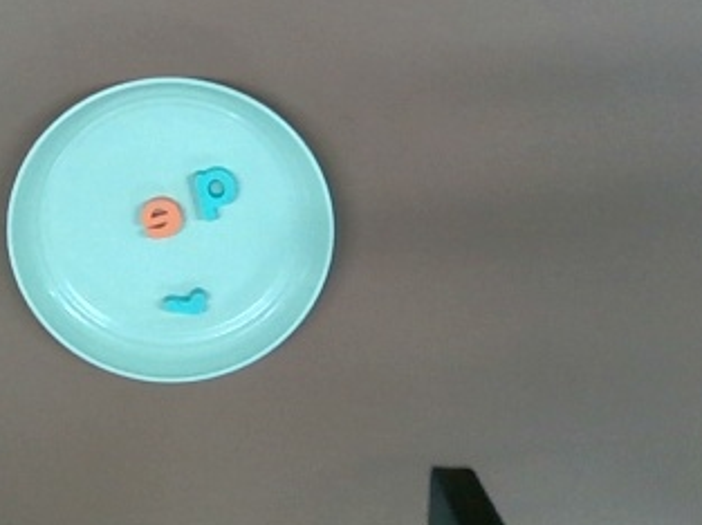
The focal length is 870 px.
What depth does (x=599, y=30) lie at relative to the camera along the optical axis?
0.540 m

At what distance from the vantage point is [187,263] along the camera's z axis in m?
0.550

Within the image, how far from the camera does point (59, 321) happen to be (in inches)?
21.22

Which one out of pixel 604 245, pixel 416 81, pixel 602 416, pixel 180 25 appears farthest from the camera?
pixel 602 416

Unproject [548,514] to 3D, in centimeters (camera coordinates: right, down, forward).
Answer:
(14.0, 18.1, 67.5)

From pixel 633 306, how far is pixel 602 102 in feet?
0.477

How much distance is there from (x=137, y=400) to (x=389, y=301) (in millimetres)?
182

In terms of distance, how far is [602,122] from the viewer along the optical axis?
0.563 meters

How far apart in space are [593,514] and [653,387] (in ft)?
0.359

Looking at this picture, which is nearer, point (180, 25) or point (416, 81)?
point (180, 25)

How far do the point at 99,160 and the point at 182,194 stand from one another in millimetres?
55

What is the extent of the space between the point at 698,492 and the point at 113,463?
424 millimetres

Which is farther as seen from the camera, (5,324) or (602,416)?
(602,416)

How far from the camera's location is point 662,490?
26.83 inches

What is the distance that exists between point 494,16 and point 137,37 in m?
0.215

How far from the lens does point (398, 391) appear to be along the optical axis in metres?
0.616

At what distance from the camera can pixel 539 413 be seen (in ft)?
2.099

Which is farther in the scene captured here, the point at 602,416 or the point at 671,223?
the point at 602,416

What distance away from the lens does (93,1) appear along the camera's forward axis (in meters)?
0.482

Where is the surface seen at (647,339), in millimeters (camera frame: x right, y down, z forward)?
(199, 50, 629)

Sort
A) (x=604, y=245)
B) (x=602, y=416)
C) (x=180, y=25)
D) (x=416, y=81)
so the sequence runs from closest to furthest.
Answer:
(x=180, y=25), (x=416, y=81), (x=604, y=245), (x=602, y=416)

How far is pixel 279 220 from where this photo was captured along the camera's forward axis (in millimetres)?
545

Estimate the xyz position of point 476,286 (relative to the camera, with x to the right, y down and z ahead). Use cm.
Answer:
(8.1, 1.4, 59.4)
